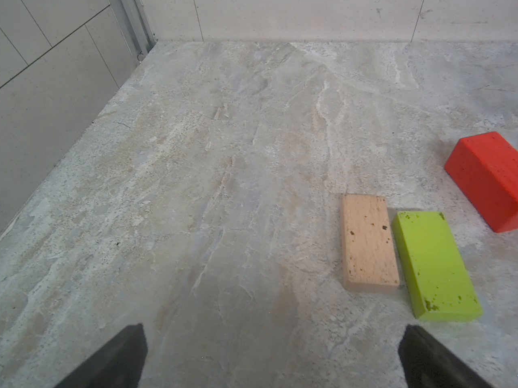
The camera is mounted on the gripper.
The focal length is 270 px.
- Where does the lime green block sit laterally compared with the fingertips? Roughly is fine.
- Right 0.10 meters.
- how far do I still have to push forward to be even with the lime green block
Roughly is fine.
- 0.06 meters.
